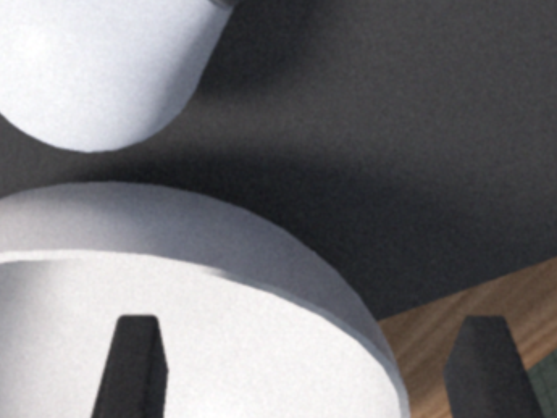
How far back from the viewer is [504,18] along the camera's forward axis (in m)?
0.182

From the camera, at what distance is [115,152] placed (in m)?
0.213

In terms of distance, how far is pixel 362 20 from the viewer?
0.181 meters

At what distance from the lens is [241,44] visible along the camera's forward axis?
7.29 inches

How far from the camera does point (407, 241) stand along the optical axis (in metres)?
0.248

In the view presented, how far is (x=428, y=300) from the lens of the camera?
0.276 meters

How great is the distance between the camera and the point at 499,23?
0.601 feet

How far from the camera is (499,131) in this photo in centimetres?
21.1

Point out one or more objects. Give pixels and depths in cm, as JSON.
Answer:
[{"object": "bowl", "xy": [46, 331], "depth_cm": 27.3}]
